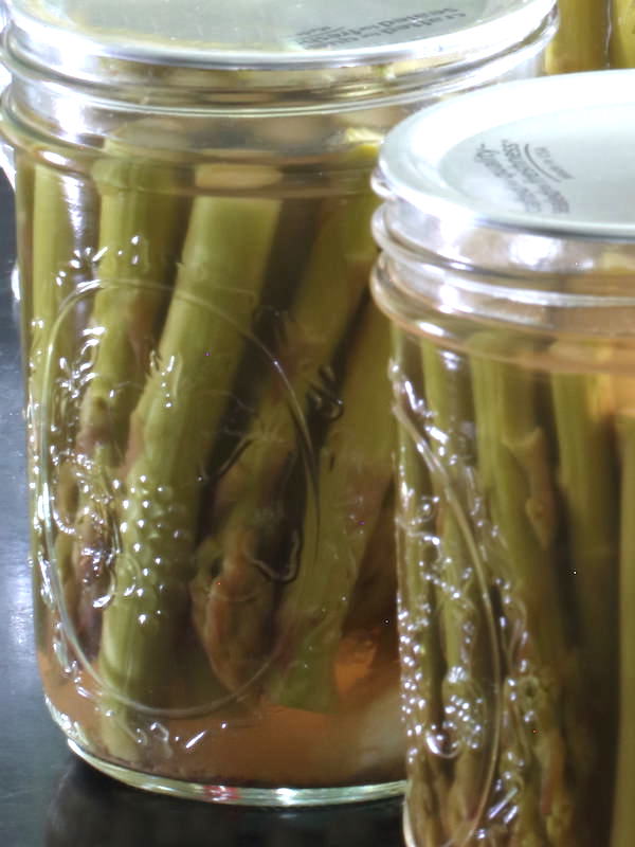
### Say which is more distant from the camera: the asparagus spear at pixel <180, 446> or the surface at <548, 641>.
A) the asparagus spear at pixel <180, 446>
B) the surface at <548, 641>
A

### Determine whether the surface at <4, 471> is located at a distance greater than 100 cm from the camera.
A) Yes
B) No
B

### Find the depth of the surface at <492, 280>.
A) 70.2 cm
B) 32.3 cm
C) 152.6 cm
B

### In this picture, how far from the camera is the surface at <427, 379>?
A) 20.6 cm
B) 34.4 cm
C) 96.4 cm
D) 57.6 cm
B

